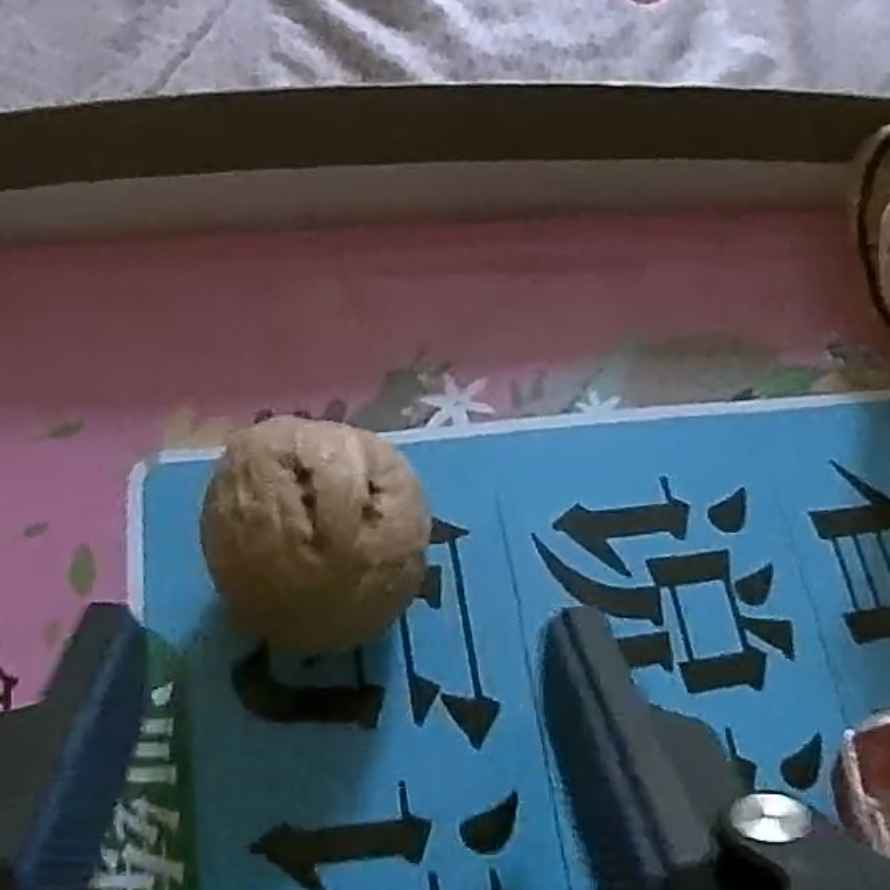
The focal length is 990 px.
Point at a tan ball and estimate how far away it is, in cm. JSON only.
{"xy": [310, 515], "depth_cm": 12.9}
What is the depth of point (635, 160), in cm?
19.0
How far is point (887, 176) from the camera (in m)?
0.182
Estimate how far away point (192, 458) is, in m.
0.161
